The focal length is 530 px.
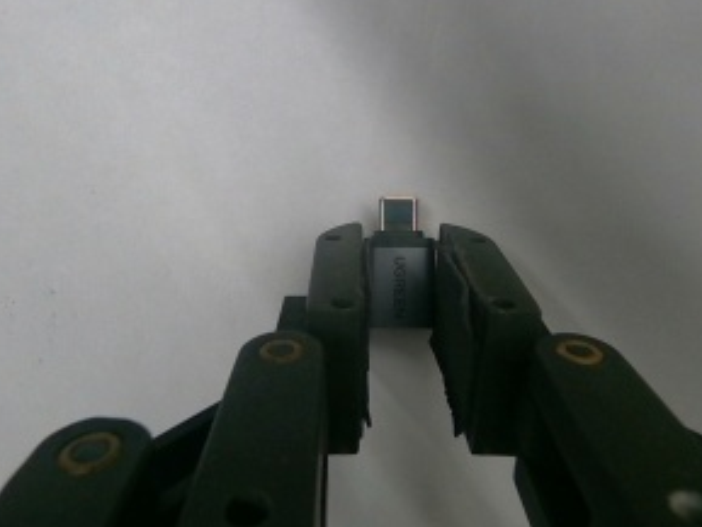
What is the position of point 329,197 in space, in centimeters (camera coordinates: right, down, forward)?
(-0.5, -1.5, 11.8)

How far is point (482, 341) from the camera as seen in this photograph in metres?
0.076

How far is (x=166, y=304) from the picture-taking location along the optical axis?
0.387ft

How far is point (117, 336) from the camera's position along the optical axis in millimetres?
118

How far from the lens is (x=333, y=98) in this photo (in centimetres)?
11.9

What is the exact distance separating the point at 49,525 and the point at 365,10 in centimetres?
11.3

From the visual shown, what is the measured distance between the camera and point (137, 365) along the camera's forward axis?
11.8cm

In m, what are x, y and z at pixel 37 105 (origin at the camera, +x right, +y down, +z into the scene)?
(-0.072, -0.036, 0.121)

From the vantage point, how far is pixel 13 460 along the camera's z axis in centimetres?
11.8

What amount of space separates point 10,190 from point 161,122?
0.038m

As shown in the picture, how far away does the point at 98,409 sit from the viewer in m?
0.118

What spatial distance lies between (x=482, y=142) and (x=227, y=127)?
0.188 feet

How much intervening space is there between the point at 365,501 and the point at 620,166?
9.2 centimetres

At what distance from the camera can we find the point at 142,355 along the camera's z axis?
4.63 inches

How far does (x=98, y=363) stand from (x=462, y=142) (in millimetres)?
95

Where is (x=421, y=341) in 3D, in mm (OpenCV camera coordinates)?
(14, 16, 107)

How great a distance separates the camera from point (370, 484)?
0.376ft
